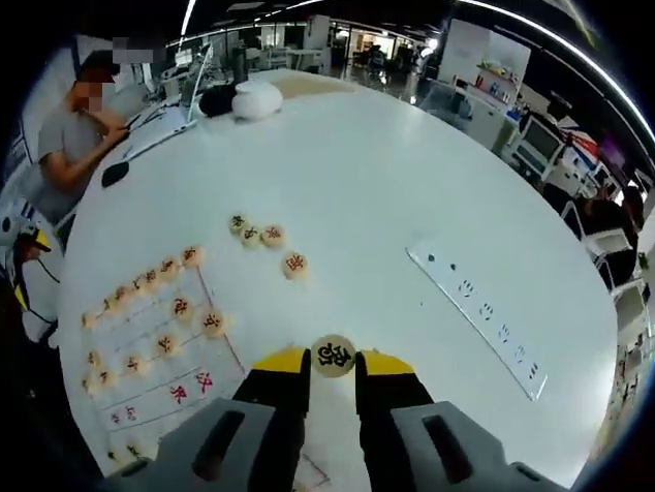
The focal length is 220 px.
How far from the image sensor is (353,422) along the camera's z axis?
14.4 centimetres

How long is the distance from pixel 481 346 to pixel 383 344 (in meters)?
0.124

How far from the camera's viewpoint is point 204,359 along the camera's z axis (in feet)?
0.543

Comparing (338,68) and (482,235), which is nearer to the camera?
(482,235)

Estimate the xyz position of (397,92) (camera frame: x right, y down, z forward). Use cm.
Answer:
(144.4, -323.8, 359.1)

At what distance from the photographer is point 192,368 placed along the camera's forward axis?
157 millimetres

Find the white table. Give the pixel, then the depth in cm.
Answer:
[411, 184], 34.3 cm

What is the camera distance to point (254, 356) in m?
0.175

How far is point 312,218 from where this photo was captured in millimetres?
279

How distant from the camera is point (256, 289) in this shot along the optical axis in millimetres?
215

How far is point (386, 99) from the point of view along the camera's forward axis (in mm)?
694

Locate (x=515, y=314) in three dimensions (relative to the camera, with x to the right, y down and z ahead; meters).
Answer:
(0.257, 0.094, 0.205)

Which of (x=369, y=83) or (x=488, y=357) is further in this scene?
(x=369, y=83)

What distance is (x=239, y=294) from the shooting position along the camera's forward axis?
211 millimetres

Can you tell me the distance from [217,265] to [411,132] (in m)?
0.543

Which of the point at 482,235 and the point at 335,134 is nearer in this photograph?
the point at 482,235

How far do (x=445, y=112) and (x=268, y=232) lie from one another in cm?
395.5

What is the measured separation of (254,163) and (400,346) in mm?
353
